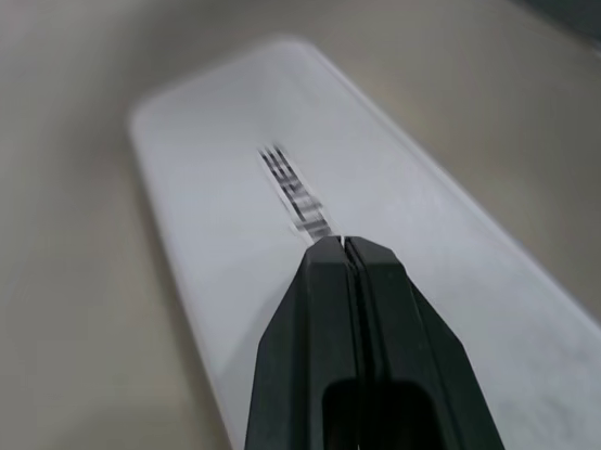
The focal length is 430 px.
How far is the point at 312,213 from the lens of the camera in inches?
4.64

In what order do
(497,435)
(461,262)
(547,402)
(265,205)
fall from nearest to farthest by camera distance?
(497,435) → (547,402) → (461,262) → (265,205)

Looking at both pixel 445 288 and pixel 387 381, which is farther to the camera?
pixel 445 288

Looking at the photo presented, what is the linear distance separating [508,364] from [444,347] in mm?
34

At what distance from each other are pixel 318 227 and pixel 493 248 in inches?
1.75

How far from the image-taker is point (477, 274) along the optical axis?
0.10 metres

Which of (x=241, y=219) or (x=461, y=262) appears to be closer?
(x=461, y=262)

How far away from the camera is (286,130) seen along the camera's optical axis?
139 mm

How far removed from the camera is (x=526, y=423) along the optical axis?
81mm

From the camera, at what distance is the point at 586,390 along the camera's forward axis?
0.269 ft

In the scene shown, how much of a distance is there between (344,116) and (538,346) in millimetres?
87

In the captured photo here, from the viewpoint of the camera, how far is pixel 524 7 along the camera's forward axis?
213 millimetres

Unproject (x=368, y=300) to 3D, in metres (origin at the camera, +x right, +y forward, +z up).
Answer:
(0.011, 0.068, -0.012)

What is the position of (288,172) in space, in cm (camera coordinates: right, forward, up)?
(-0.4, 12.9, 1.6)

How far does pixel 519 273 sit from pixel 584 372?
25 millimetres

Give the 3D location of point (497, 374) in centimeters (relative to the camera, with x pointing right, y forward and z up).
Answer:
(4.0, 8.6, -3.1)

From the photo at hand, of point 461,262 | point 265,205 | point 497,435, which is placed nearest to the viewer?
point 497,435

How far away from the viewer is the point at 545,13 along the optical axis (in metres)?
0.21

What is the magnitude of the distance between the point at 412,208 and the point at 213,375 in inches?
2.67

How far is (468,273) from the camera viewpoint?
10.0 centimetres

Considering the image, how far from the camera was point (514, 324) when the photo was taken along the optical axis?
92mm
